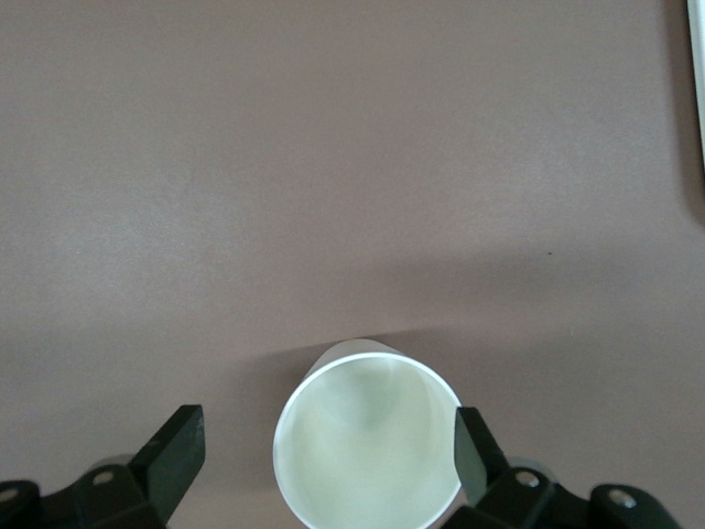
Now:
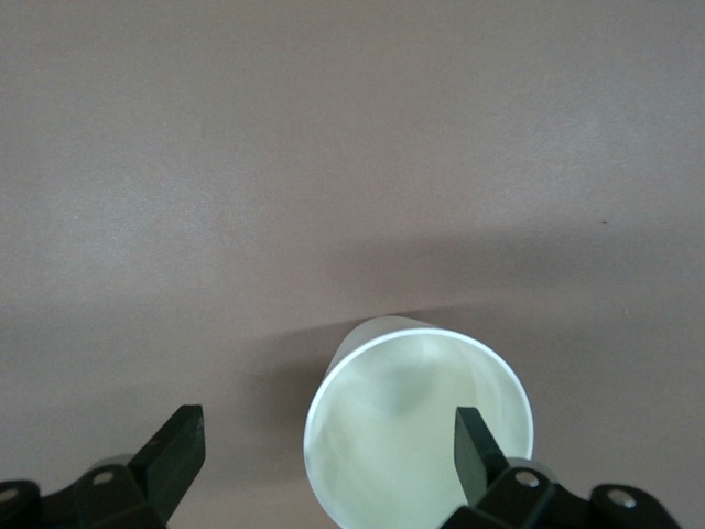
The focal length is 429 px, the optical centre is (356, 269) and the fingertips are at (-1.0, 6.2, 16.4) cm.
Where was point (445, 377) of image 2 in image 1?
[406, 395]
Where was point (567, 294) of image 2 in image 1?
[518, 318]
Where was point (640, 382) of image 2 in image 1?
[585, 397]
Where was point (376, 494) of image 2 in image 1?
[337, 497]
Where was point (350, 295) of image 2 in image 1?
[323, 321]
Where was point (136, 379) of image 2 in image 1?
[130, 397]
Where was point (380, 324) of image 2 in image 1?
[349, 346]
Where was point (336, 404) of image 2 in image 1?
[304, 420]
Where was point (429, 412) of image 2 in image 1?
[391, 426]
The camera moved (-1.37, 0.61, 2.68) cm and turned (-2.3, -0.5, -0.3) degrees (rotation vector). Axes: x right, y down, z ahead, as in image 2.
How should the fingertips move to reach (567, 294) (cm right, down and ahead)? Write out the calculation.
Match in image 1: (518, 318)
Lens distortion: small
Corrected for the turn = (518, 318) rotated by (2.3, 0.5, 0.3) degrees = (521, 302)
Shift in x = 521 - 567 = -46 px
Pixels from centre = 521 - 356 = 165 px
Depth = (focal length * move right - pixels from centre * move ahead) / shift = (429 * (-1.37) - 165 * 2.68) / (-46) = (-587.73 - 442.2) / (-46) = -1029.93 / (-46) = 22.4 cm
Right of the camera ≈ 11.2 cm
Down from the camera ≈ 1.3 cm
Offset = (right, down, depth) - fingertips = (11.2, 1.3, 22.4) - (-1.0, 6.2, 16.4) = (12.2, -4.9, 6.0) cm
Between the fingers? no
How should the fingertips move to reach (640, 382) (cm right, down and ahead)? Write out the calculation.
Match in image 1: (585, 397)
Lens distortion: small
Corrected for the turn = (585, 397) rotated by (2.3, 0.5, 0.3) degrees = (587, 380)
Shift in x = 587 - 640 = -53 px
Pixels from centre = 587 - 356 = 231 px
Depth = (focal length * move right - pixels from centre * move ahead) / shift = (429 * (-1.37) - 231 * 2.68) / (-53) = (-587.73 - 619.08) / (-53) = -1206.81 / (-53) = 22.8 cm
Right of the camera ≈ 15.3 cm
Down from the camera ≈ 6.1 cm
Offset = (right, down, depth) - fingertips = (15.3, 6.1, 22.8) - (-1.0, 6.2, 16.4) = (16.3, -0.1, 6.4) cm
Between the fingers? no
